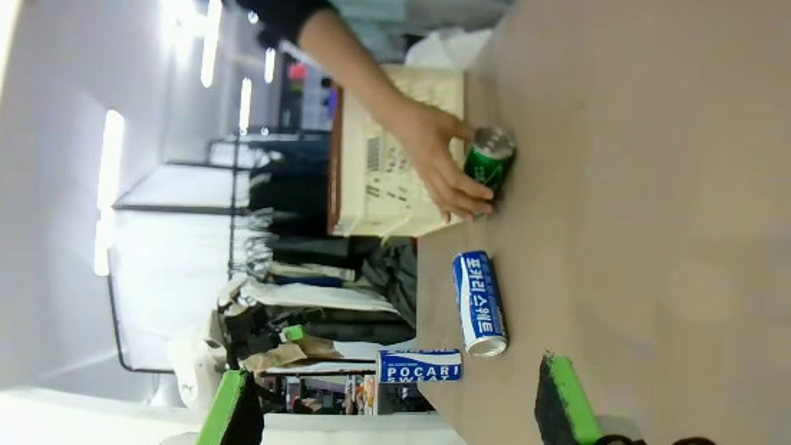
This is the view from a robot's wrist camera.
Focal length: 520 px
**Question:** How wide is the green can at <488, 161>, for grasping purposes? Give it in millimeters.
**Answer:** 53 mm

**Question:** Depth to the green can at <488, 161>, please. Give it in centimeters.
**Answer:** 61.6 cm

